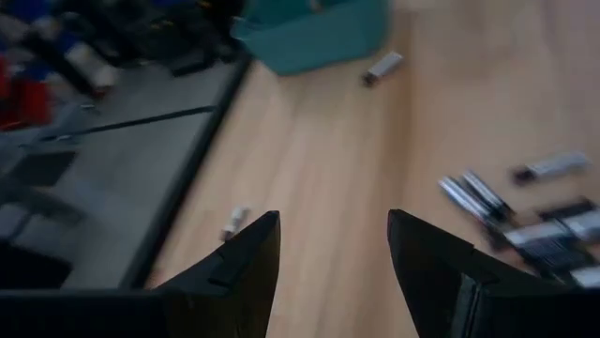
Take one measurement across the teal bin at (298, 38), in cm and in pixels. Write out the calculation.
True span ≈ 19.8 cm
Opposite edges: (235, 37), (384, 37)
Apparent span = 384 - 235 = 149 px
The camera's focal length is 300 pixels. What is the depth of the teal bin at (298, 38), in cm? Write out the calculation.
Depth = focal length × true span / apparent span = 300 × 19.8 / 149 = 39.9 cm
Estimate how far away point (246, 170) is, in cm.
37.1
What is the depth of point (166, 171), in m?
2.04
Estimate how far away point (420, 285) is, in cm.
8.1
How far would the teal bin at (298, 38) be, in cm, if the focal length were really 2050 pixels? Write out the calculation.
Depth = focal length × true span / apparent span = 2050 × 19.8 / 149 = 272.4 cm
